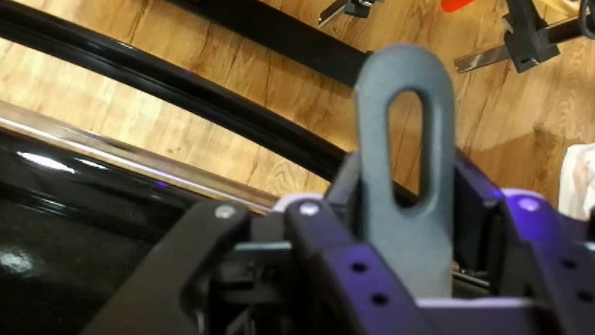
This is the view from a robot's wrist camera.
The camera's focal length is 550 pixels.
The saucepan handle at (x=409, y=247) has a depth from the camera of 6.0 inches.
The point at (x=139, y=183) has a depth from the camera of 10.0 inches.
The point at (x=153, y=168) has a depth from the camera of 11.5 inches.
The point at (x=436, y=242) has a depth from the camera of 6.1 inches.
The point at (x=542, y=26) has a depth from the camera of 19.2 inches.
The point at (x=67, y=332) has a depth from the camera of 10.0 inches.
